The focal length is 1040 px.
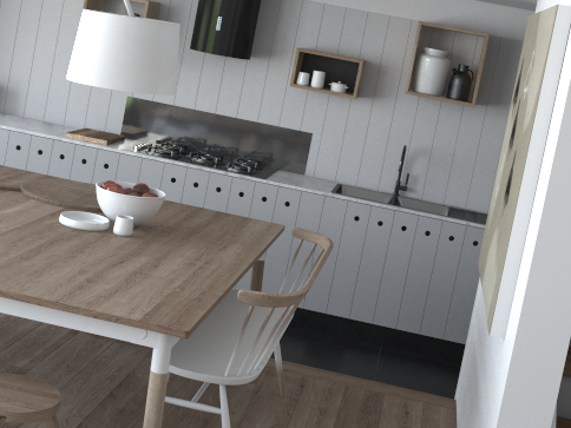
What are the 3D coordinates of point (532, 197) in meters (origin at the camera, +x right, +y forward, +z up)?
(0.89, 3.73, 0.06)

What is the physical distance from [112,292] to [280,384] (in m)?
1.67

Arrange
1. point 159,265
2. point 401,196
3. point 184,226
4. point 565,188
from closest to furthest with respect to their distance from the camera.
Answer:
point 565,188, point 159,265, point 184,226, point 401,196

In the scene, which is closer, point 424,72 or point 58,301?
point 58,301

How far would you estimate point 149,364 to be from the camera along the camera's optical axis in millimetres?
5235

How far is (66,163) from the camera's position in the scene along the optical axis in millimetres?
6913

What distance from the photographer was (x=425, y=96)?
6.77m

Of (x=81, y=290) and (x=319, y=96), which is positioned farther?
(x=319, y=96)

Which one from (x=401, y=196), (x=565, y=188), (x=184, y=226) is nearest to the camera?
(x=565, y=188)

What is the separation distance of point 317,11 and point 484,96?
4.19 feet

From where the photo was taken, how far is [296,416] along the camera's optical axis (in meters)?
4.92

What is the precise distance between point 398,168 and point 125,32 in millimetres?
3441

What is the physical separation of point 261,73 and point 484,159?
165 centimetres

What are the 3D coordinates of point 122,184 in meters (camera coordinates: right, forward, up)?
(-0.75, 4.83, 0.14)

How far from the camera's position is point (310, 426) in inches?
191

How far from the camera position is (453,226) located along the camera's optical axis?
21.6ft

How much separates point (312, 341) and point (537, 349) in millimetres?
3153

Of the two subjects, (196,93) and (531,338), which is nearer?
(531,338)

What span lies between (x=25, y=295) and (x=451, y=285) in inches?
146

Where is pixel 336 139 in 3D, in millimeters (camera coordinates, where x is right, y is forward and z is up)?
(355, 7188, 515)

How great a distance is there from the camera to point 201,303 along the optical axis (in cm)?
373

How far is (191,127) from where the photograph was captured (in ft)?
24.0

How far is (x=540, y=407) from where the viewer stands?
3536 mm
